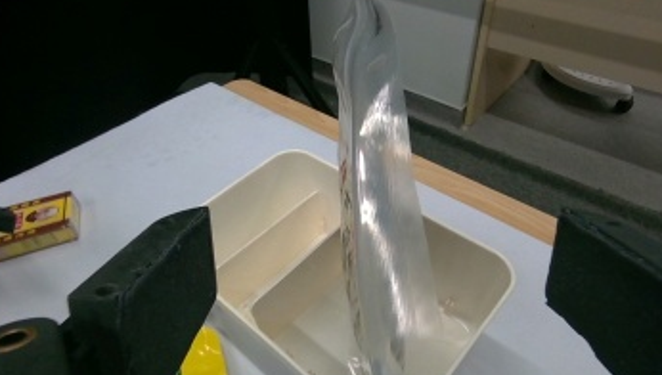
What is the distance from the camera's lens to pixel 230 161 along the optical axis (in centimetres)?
53.7

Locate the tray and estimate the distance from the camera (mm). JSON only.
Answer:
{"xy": [485, 263], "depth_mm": 302}

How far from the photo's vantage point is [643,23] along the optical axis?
41.92 inches

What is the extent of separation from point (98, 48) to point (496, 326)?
152.9 cm

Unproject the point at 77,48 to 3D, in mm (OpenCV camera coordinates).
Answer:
(-816, -446, 1371)

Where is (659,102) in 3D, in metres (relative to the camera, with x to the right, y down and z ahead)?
(1.319, -0.342, 1.624)

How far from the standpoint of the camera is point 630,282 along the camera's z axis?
65 millimetres

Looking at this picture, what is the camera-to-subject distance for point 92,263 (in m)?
0.43

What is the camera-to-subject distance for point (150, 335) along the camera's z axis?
0.216 ft

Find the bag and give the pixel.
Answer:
[375, 230]

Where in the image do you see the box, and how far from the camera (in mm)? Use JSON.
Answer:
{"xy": [46, 220], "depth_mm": 443}

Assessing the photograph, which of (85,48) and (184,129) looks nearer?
(184,129)

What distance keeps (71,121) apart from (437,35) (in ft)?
4.31

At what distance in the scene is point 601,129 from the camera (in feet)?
5.00

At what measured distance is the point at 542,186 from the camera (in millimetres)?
1330

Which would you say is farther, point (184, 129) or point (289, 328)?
point (184, 129)

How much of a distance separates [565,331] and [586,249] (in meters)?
0.32

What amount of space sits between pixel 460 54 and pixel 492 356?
4.313 feet

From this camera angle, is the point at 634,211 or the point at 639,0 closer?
the point at 639,0

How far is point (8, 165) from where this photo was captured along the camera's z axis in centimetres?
139.5
